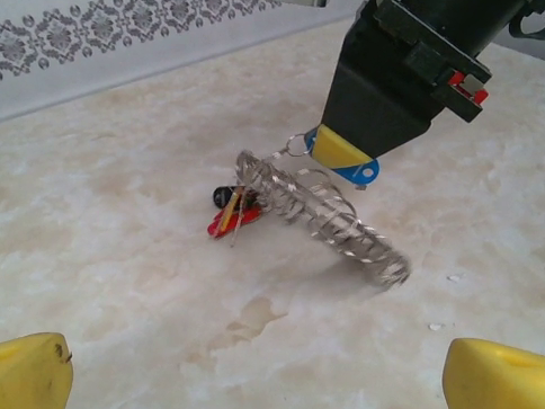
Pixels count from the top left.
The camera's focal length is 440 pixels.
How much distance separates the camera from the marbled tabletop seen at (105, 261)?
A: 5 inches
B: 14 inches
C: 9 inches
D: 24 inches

B

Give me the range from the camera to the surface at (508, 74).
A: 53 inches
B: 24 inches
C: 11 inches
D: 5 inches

B

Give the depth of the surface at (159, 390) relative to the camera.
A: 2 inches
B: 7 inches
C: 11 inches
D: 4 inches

C

